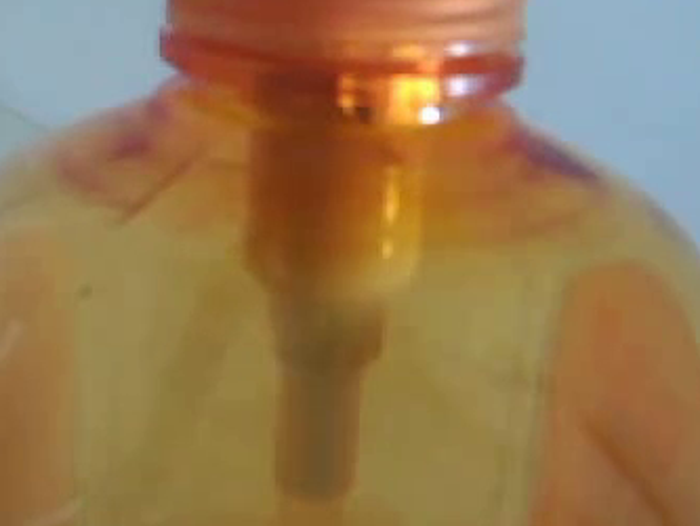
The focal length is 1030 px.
Prompt: Estimate the camera's range to the spot at pixel (665, 165).
[1] 84.9 cm
[2] 282.5 cm
[3] 46.5 cm
[4] 154.9 cm
Response: 3

Prompt: What distance is the spot at pixel (520, 38) from the camera at?
[1] 45.8 cm
[2] 89.2 cm
Response: 1

Prompt: How far is the spot at pixel (43, 34) from me, looking through this camera?
[1] 102.6 cm
[2] 51.7 cm
[3] 203.9 cm
[4] 26.0 cm
Response: 2

Prompt: distance camera the spot at pixel (627, 93)
[1] 23.4 cm
[2] 45.6 cm
Response: 2

